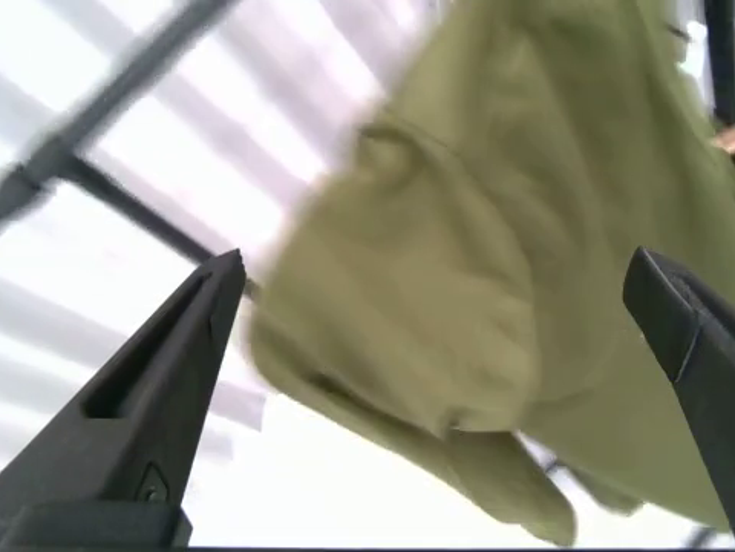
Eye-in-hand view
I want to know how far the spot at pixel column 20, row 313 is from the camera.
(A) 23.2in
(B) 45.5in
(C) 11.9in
B
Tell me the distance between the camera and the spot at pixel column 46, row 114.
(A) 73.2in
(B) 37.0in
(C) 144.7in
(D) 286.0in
B
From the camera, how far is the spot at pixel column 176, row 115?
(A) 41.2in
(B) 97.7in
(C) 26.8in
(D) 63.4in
A
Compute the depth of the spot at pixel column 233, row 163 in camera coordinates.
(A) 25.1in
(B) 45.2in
B
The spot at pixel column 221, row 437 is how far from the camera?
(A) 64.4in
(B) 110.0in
A
